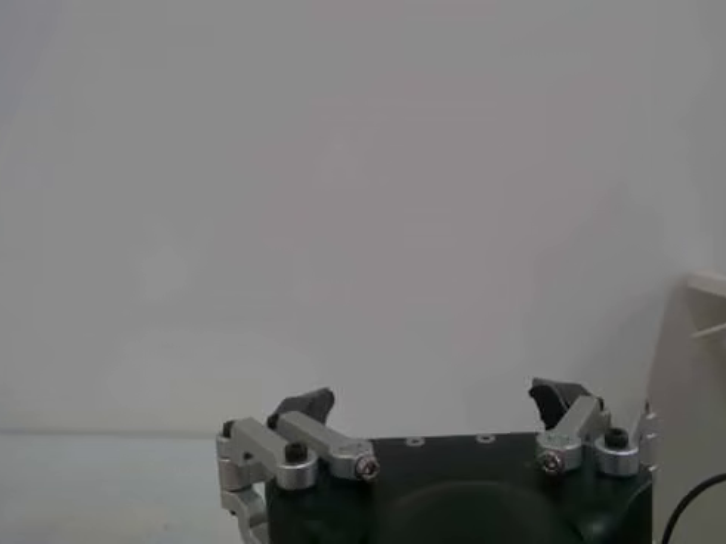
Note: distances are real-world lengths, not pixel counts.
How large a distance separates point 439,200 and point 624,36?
9.88 inches

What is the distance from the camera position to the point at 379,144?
51.2 centimetres

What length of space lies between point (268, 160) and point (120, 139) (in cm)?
15.4

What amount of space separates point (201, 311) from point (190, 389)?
0.310 feet

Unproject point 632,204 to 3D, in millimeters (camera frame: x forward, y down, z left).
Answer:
(501, -73, -291)

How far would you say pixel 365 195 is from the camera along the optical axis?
52.1 centimetres

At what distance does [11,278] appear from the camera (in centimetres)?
55.9

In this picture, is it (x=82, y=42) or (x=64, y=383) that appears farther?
(x=64, y=383)

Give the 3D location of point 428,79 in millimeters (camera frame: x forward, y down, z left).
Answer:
(497, -197, -68)

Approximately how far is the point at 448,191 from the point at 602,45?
0.707ft

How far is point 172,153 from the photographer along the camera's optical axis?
1.733ft

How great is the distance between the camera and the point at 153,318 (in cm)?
55.9

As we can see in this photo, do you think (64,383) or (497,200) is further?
(64,383)

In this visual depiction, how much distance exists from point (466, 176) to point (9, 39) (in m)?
0.478

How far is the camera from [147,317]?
0.559 m

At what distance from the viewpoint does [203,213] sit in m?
0.536

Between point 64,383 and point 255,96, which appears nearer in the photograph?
point 255,96

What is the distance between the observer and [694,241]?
50.0cm

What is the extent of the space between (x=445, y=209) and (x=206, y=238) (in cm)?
25.9

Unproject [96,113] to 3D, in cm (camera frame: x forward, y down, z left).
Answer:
(52.7, -16.3, 27.1)

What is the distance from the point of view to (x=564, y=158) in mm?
499
